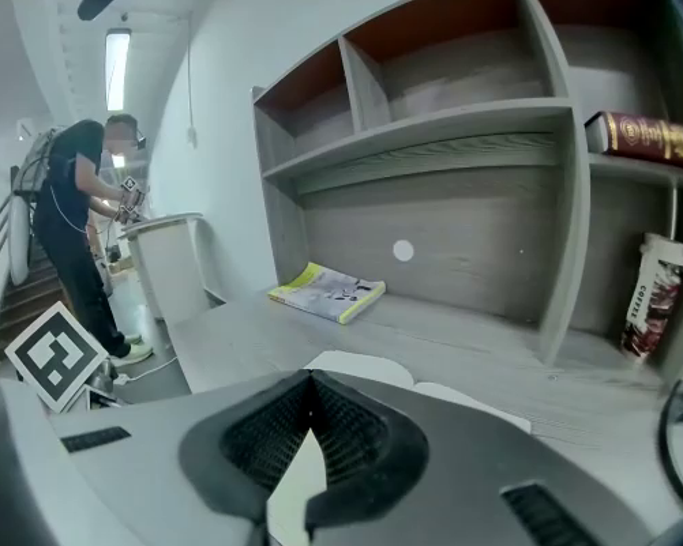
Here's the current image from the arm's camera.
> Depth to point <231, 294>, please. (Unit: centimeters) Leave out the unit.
124
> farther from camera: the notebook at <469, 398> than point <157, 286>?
No.
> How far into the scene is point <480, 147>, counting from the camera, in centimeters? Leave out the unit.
29
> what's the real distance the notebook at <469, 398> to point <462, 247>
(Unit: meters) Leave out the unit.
0.28
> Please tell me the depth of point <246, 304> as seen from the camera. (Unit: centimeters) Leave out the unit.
51
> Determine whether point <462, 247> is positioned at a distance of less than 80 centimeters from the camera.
Yes.
